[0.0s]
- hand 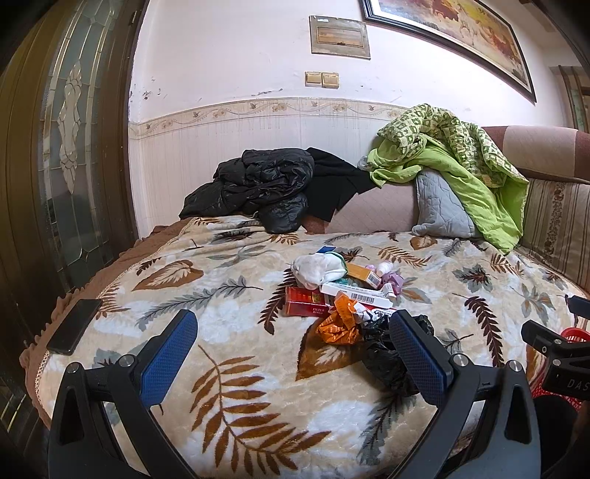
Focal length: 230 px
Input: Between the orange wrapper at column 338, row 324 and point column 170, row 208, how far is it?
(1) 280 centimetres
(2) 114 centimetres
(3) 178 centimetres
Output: 2
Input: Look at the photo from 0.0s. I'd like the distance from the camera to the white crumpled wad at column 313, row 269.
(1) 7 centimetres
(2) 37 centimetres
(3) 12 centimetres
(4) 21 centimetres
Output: 2
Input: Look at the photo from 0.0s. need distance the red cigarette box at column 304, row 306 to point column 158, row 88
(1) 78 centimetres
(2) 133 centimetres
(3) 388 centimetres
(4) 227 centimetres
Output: 2
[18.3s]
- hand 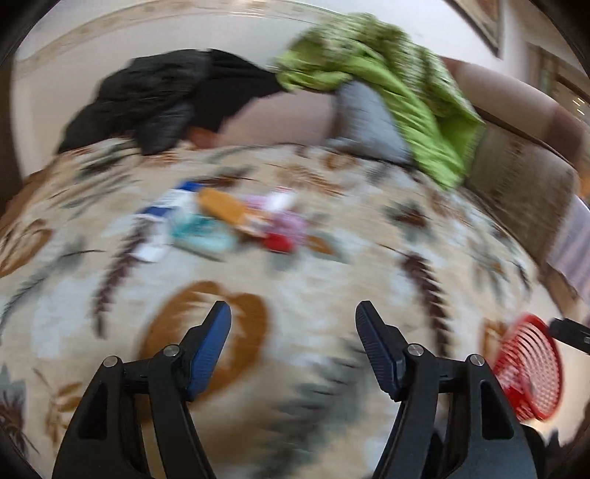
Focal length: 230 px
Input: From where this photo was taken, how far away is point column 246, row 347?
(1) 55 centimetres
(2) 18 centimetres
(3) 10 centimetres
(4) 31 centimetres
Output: 2
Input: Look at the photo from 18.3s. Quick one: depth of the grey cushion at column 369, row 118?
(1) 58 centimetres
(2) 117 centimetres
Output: 1
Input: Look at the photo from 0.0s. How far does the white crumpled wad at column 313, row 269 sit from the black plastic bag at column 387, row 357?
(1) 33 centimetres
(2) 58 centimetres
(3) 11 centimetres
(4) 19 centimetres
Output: 4
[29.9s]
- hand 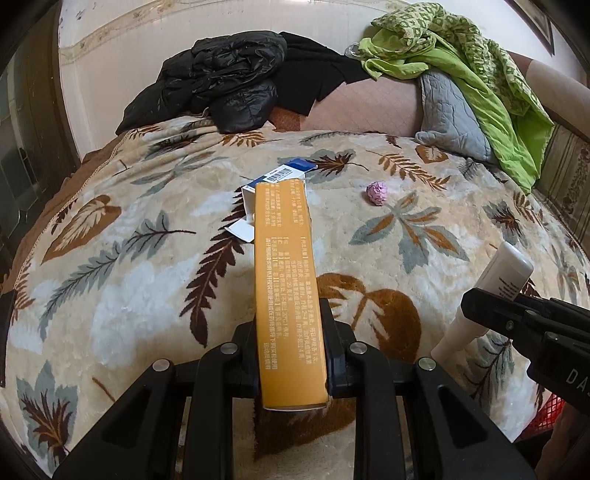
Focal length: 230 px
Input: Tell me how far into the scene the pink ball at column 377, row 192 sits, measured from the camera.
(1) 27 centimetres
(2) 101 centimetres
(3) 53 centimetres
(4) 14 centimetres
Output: 1
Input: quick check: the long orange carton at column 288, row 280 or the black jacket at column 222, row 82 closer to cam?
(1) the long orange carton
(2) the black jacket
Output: 1
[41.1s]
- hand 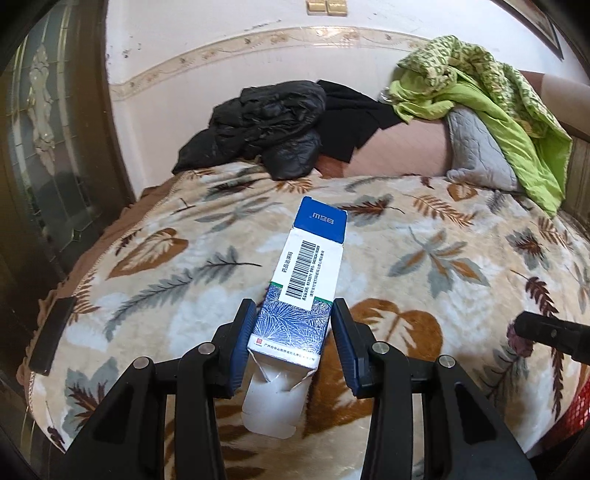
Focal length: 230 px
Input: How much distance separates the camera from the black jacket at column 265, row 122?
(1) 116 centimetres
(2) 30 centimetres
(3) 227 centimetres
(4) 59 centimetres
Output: 4
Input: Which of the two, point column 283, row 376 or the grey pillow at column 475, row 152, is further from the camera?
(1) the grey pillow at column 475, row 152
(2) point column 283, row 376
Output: 1
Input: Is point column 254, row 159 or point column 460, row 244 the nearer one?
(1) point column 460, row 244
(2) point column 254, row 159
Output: 1
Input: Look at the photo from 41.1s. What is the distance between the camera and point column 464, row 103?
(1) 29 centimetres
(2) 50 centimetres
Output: 2
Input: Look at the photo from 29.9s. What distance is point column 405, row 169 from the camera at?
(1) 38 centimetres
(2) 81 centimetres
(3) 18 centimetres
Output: 1
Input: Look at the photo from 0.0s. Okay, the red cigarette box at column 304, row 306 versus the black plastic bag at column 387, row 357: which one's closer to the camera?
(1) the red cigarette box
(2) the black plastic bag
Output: 2
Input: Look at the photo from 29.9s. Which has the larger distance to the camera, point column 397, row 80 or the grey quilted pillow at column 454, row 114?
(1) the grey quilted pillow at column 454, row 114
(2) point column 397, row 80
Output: 2
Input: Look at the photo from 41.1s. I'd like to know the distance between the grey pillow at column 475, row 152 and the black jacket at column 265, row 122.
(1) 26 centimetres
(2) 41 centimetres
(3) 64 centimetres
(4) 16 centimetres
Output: 3
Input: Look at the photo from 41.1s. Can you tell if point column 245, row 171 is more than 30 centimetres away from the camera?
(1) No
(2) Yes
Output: 2
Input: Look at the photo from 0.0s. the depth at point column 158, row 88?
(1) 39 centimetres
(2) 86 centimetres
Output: 2
